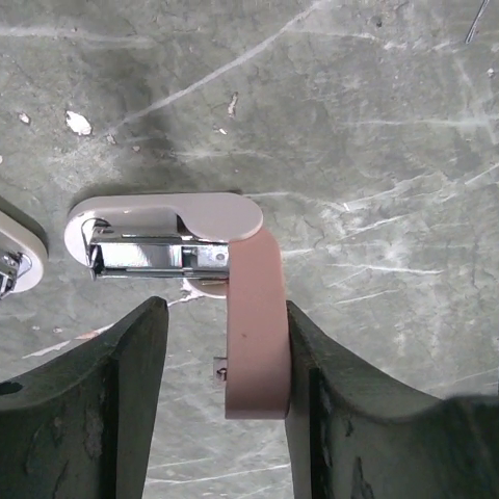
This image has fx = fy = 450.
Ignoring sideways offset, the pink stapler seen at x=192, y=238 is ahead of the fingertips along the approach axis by 16 millimetres.
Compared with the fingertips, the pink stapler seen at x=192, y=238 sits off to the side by 9 millimetres left.
